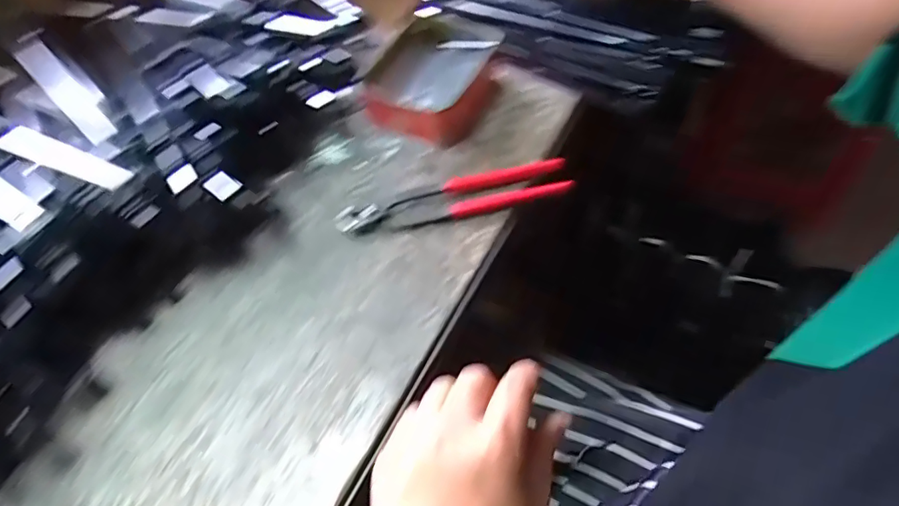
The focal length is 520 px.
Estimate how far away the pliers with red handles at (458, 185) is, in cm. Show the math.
Edge pixels: (337, 228), (574, 181)
Real size ≈ 20.9 cm
Size in pixels = √((574 - 337)² + (228 - 181)²) = 242 px
Depth = focal length · real size / size in pixels = 520 · 20.9 / 242 = 44.9 cm
